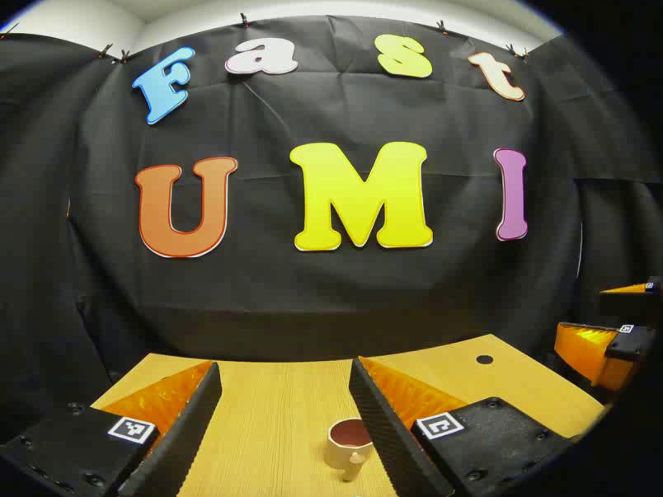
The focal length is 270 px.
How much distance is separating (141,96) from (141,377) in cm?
86.8

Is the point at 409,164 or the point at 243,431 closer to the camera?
the point at 243,431

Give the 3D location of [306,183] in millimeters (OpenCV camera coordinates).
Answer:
(-51, -159, 547)

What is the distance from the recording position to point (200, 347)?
56.4cm

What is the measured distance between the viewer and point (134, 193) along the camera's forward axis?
1.681 ft

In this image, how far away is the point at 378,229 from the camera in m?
0.573

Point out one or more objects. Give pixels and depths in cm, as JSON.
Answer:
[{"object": "cream cup", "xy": [349, 447], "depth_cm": 25.4}, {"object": "wooden desktop", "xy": [275, 431], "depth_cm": 34.6}]

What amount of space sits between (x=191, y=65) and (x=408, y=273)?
2.803 feet

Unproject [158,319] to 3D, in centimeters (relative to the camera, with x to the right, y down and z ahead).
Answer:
(-43.1, 20.6, 54.0)

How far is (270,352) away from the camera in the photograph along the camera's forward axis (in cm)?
58.4

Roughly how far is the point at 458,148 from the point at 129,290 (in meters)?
0.915

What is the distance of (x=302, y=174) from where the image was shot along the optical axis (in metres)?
0.547

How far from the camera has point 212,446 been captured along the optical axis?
280 mm

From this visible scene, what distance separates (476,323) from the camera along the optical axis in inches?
26.26

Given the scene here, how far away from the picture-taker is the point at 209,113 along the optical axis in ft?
1.688

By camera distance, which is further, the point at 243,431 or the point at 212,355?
the point at 212,355

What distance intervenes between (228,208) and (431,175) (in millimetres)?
471
